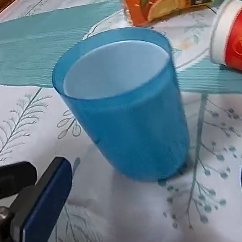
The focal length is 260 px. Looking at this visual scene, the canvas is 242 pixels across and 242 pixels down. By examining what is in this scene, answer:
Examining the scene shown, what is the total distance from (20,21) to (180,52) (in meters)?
0.427

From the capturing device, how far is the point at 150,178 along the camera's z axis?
18.8 cm

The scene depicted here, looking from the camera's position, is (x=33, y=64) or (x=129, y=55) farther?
(x=33, y=64)

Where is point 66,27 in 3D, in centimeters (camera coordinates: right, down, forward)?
(-9.8, -15.9, 42.6)

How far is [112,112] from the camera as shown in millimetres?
128

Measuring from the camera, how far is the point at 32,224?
0.082 metres

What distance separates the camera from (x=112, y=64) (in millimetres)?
149

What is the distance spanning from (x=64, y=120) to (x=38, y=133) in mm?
32

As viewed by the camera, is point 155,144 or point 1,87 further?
point 1,87

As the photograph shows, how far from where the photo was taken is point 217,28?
0.658ft

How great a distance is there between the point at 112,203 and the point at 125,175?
0.081 ft

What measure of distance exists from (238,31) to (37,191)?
0.620 ft

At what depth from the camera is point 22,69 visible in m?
0.378

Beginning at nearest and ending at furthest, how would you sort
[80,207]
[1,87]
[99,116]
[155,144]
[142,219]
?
[99,116] → [155,144] → [142,219] → [80,207] → [1,87]

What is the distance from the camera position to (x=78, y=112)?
13.7 centimetres

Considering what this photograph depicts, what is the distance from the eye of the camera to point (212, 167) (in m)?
0.184

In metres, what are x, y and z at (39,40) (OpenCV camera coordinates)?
(-0.147, -0.137, 0.428)

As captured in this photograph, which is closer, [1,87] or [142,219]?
[142,219]

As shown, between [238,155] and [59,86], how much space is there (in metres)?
0.136

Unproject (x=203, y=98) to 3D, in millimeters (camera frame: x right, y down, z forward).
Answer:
(75, -20, 228)

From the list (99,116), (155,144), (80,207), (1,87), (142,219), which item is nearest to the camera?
(99,116)

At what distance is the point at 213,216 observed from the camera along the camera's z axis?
6.30 inches

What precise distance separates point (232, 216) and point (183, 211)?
0.034 meters
